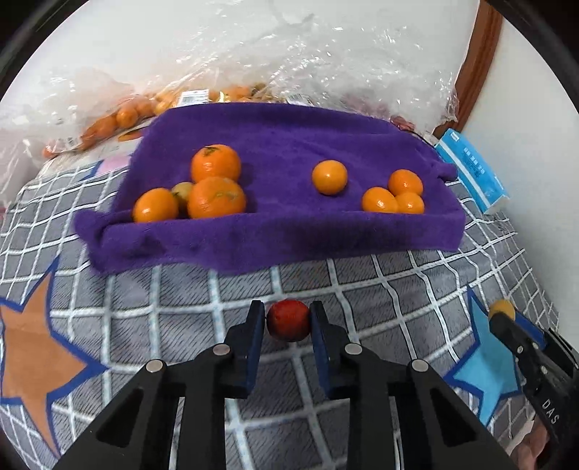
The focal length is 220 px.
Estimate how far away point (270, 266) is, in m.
0.15
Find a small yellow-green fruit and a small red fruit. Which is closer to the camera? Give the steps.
Small yellow-green fruit: at (181, 190), depth ≈ 15.2 cm
Small red fruit: at (288, 319), depth ≈ 10.6 cm
Compare the depths: 10.6 < 15.2
Closer to the camera: small red fruit
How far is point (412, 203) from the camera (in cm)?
18.1
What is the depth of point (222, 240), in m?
0.13
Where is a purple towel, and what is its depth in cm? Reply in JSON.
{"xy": [282, 231], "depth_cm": 13.8}
